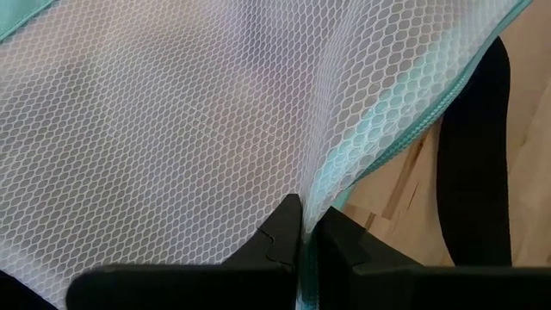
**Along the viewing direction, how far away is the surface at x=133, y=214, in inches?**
6.7 in from the camera.

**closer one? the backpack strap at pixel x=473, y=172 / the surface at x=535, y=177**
It looks like the backpack strap at pixel x=473, y=172 is nearer.

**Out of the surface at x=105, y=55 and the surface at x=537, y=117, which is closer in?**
I'd say the surface at x=105, y=55.

